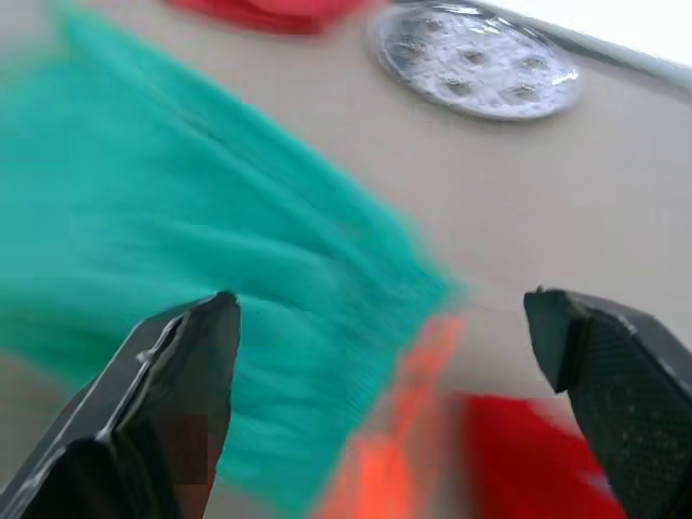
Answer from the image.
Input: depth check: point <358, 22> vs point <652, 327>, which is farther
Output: point <358, 22>
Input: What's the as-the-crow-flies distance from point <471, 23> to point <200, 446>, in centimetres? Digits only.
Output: 47.3
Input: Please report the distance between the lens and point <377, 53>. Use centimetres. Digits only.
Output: 39.7
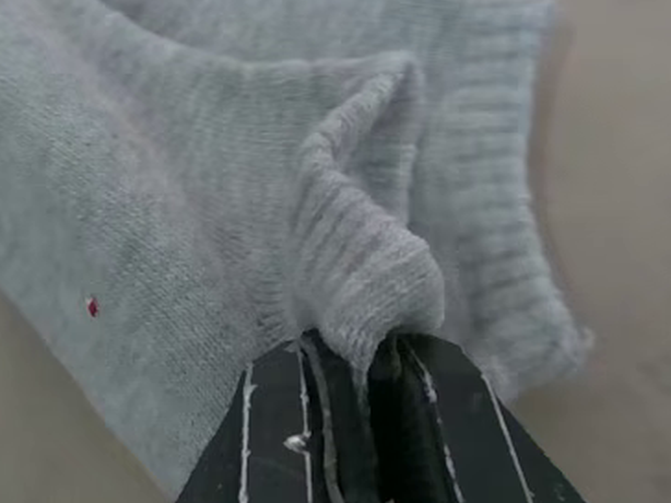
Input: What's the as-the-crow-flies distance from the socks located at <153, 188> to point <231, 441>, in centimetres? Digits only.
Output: 6.2
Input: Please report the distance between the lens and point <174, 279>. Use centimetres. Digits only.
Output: 10.9
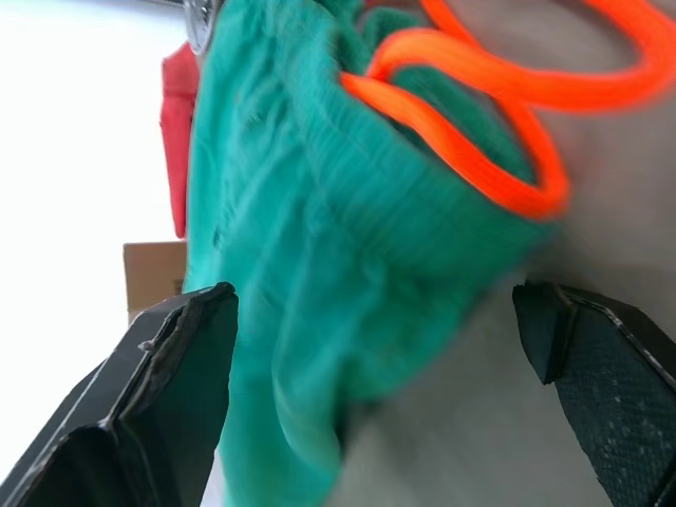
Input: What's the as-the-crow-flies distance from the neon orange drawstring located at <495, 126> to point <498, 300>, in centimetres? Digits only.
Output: 3.9
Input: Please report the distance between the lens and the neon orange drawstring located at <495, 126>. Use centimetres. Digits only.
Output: 8.3
